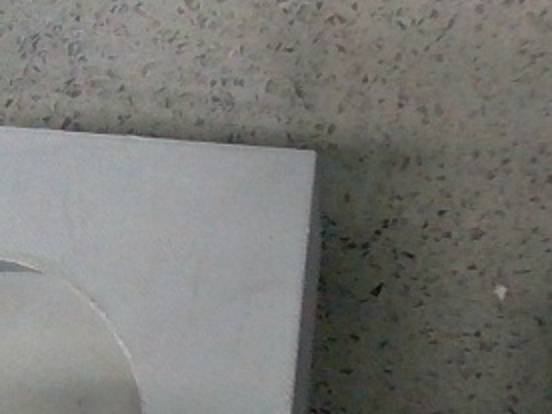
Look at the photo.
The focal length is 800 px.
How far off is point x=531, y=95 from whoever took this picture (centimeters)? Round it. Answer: 19 centimeters from the camera.
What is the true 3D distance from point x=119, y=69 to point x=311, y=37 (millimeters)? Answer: roughly 48 millimeters
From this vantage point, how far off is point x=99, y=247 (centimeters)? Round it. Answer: I'd say 11 centimeters.
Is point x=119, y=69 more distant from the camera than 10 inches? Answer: No
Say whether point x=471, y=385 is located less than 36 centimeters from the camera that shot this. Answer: Yes
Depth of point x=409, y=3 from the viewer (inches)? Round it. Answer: I'd say 8 inches.
